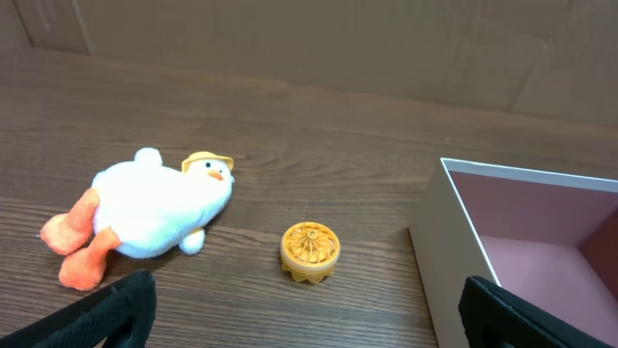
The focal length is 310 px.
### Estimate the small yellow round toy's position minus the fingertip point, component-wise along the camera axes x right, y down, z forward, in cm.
(0.1, 2.5, 18.0)

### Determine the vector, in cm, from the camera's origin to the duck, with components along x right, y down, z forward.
(-12.3, 2.4, 23.5)

